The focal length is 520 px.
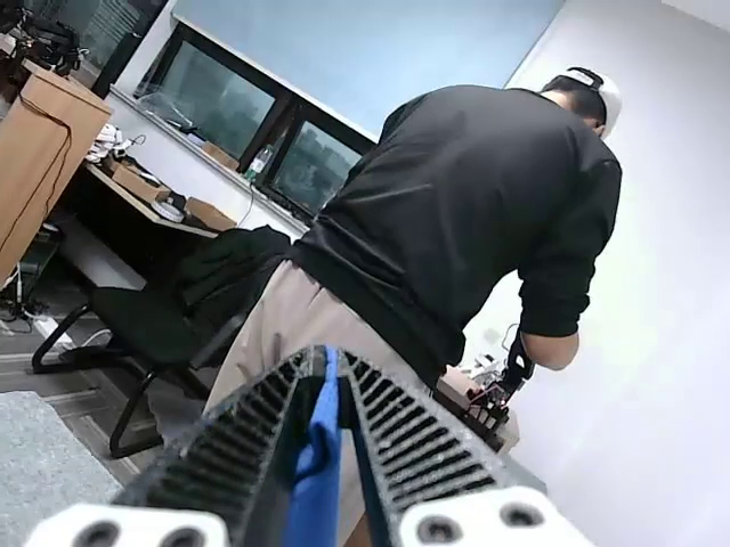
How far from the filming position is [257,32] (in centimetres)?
259.4

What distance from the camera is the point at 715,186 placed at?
174.5 cm

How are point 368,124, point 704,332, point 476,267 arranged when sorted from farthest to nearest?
1. point 368,124
2. point 704,332
3. point 476,267

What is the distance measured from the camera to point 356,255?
786 mm

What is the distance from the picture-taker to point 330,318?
77.6 centimetres

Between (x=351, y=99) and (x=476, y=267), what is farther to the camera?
(x=351, y=99)

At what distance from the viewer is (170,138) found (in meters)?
2.672

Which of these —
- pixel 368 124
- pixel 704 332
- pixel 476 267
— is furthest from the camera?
pixel 368 124

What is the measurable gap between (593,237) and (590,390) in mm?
1132

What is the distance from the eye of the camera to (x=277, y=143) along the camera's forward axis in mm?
2561

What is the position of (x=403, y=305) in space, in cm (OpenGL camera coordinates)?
(7.8, -5.9, -76.5)

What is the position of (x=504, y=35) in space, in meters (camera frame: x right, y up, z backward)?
(0.626, 0.934, -2.112)

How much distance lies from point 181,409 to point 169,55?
6.255 ft

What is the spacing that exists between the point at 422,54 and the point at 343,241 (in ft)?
5.624

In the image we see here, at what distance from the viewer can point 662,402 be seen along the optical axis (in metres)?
1.666

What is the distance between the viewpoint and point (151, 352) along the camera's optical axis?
5.307 feet

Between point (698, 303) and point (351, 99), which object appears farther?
point (351, 99)

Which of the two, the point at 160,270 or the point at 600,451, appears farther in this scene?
the point at 160,270

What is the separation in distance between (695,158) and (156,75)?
255.8cm

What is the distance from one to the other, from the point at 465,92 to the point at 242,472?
89.3 cm

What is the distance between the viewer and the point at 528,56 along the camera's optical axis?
2059 millimetres

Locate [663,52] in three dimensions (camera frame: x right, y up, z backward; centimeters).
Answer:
(113.5, 77.3, -188.1)

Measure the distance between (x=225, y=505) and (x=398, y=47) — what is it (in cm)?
243.4
